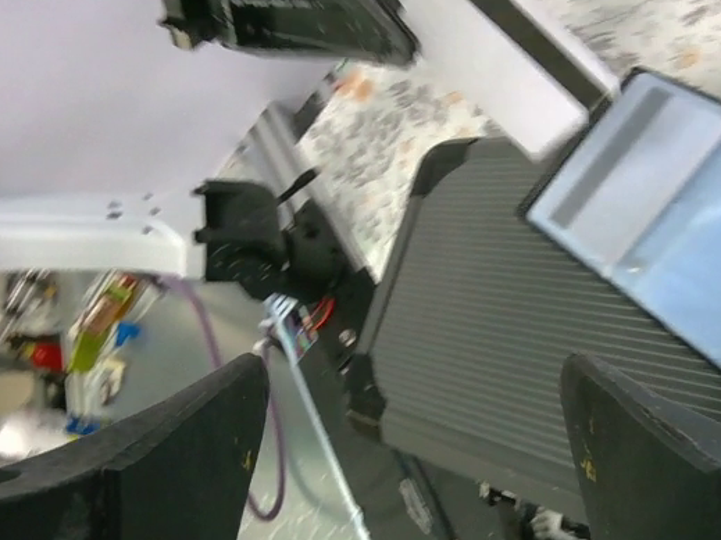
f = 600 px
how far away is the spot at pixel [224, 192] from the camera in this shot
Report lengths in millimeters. 524mm from the camera.
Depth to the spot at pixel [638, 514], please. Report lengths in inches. 3.6in.
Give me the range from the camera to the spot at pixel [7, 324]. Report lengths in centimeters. Approximately 130.8cm.
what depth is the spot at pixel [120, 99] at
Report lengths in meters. Its depth is about 0.744m.
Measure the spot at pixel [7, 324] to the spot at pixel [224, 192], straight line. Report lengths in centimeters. Best guess: 101.2cm.
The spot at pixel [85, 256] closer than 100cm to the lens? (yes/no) Yes.
